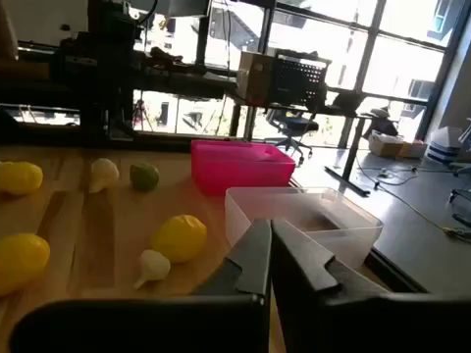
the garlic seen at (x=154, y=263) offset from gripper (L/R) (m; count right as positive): -0.10
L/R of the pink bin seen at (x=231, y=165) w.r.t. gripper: left
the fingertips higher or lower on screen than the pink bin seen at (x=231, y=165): lower
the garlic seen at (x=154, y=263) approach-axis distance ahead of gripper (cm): 18
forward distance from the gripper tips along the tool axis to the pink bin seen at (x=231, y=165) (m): 0.43
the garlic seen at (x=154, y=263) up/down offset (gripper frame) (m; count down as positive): 0.14
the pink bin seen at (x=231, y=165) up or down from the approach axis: down
